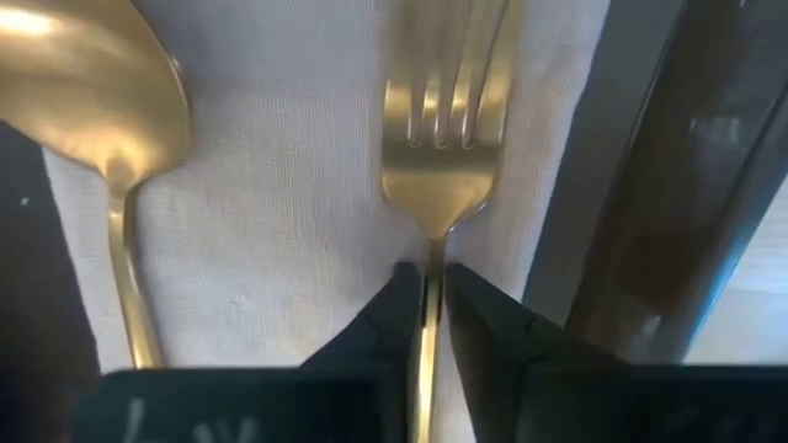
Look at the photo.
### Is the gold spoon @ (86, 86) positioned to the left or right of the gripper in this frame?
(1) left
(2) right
1

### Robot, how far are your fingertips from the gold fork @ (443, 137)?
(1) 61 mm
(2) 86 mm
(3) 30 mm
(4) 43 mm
4

